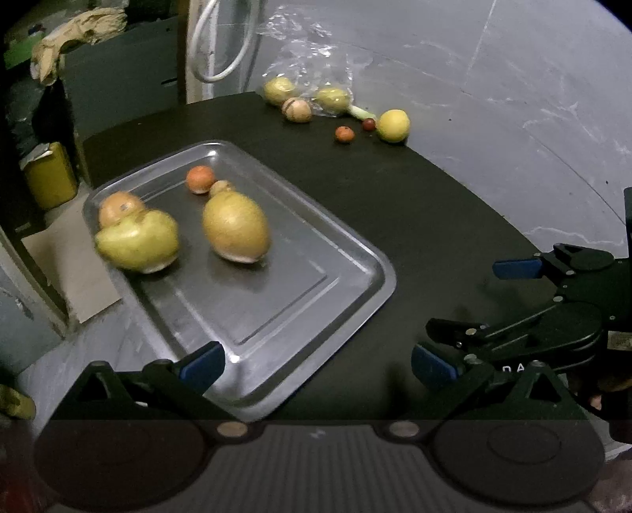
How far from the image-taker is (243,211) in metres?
0.222

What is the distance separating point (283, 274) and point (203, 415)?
19.3 cm

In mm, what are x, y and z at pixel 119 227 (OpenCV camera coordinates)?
(-153, -35, 186)

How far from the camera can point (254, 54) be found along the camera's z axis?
624mm

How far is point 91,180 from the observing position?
28.5cm

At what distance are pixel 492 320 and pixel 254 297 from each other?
24.3 cm

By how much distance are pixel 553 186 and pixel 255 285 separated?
43.7 cm

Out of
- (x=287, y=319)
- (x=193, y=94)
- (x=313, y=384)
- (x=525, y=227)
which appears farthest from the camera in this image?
(x=193, y=94)

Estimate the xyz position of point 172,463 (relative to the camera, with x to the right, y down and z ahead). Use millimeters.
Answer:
(-29, 37, 43)

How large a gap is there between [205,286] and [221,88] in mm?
751

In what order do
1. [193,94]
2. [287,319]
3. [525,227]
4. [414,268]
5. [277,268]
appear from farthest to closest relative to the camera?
[193,94]
[525,227]
[414,268]
[277,268]
[287,319]

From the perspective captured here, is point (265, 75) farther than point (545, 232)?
Yes

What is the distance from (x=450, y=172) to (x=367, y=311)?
35.3cm

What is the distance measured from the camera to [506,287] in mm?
308

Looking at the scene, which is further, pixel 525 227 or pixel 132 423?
pixel 525 227

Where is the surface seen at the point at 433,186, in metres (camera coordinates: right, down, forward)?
(0.176, -0.131, 0.410)

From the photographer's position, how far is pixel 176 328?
0.203 meters

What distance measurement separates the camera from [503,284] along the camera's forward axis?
1.021 ft

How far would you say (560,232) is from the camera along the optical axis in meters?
0.341

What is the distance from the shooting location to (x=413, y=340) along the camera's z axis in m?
0.240

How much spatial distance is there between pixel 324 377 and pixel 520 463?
176 millimetres

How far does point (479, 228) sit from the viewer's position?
0.371m

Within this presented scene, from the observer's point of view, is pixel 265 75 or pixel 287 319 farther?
pixel 265 75
